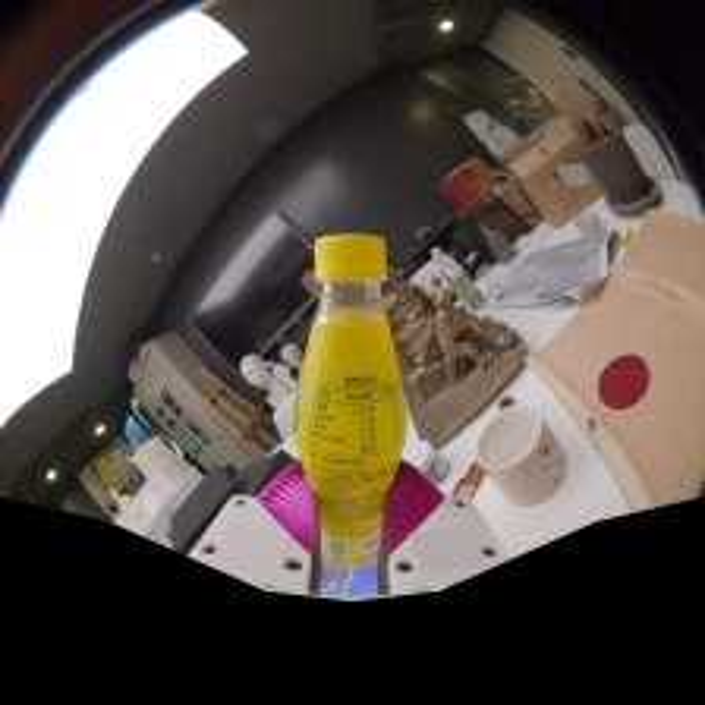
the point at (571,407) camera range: 0.263 meters
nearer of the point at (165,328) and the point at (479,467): the point at (479,467)
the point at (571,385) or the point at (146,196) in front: the point at (571,385)
